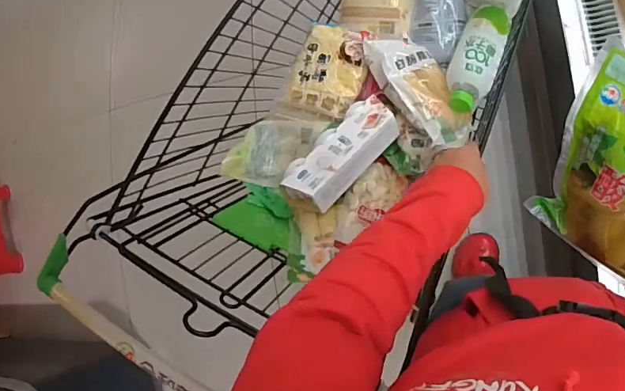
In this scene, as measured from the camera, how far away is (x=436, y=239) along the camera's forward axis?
491 millimetres

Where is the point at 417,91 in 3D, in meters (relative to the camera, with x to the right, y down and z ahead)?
(0.174, -0.176, 0.801)

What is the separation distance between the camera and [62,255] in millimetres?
621

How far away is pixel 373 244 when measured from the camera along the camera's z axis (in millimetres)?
468

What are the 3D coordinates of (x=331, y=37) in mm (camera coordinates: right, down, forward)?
(25, -285, 860)

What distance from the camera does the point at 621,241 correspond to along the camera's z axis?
0.388m

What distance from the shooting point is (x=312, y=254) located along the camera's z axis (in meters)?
0.740

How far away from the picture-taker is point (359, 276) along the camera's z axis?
1.444 feet

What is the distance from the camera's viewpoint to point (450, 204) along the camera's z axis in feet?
1.653

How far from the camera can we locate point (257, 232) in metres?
0.764

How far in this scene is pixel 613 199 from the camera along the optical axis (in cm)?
37.4
